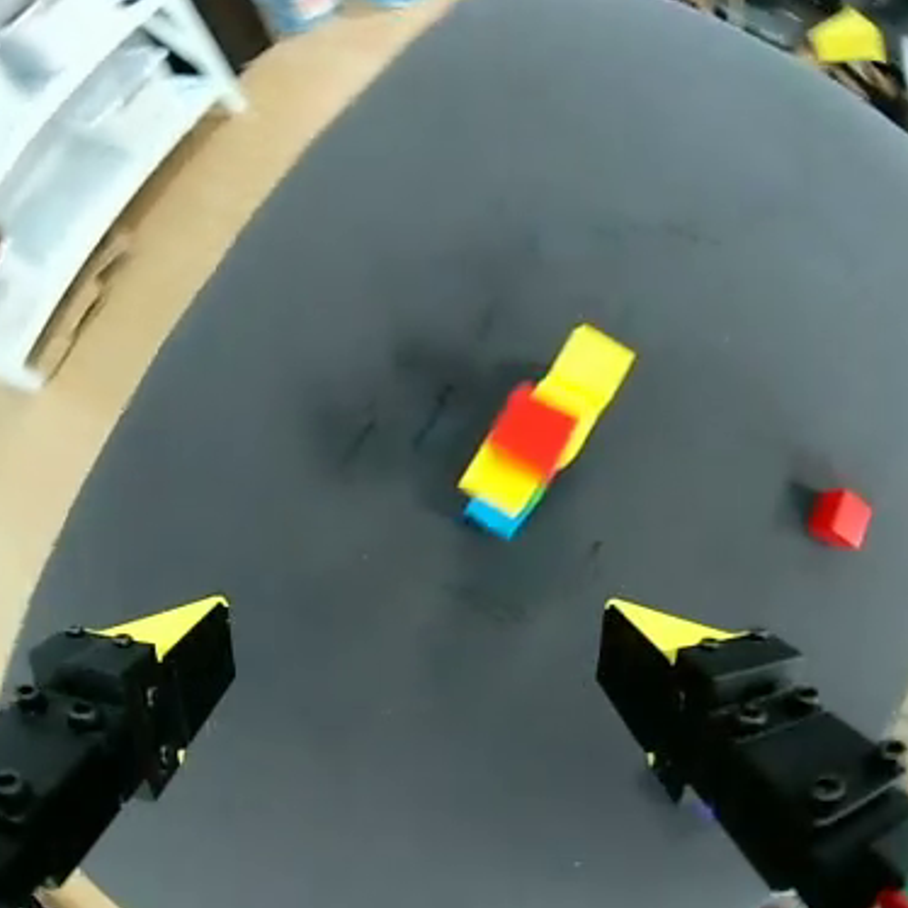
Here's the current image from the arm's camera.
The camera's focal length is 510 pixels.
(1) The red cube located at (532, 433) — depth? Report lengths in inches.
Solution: 7.9
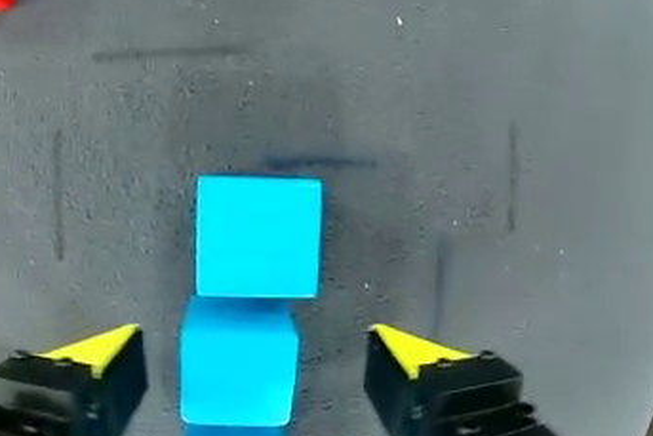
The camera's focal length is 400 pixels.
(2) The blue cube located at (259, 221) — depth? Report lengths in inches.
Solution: 3.8
